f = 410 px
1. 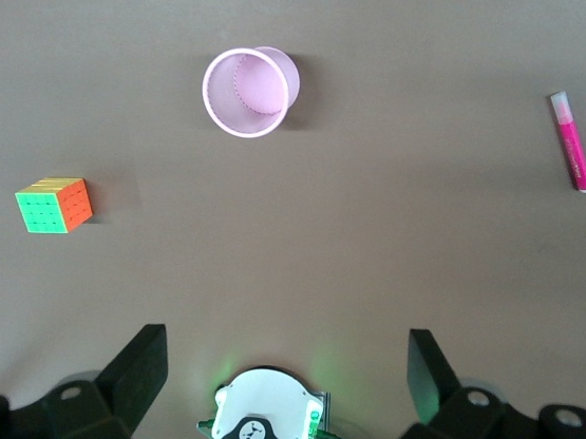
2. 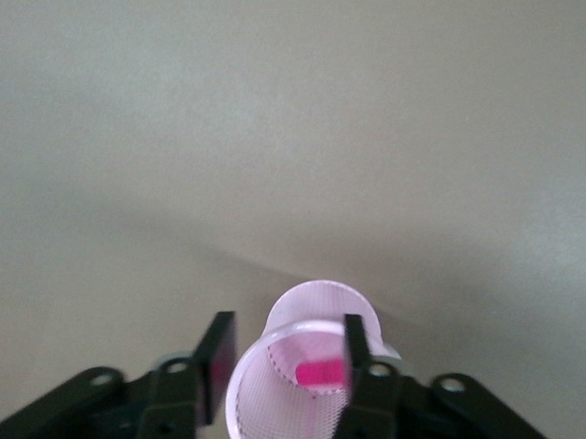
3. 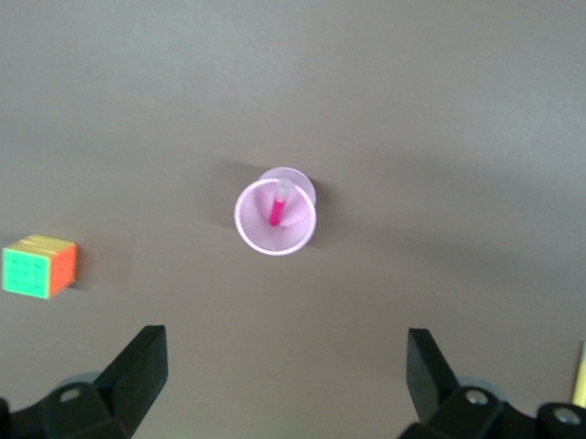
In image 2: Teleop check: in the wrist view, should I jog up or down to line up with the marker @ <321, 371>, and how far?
Jog 2.4 inches down.
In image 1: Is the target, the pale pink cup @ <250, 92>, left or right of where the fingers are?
I'd say left.
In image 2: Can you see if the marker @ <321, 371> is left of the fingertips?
nope
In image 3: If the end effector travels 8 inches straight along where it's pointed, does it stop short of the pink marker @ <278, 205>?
yep
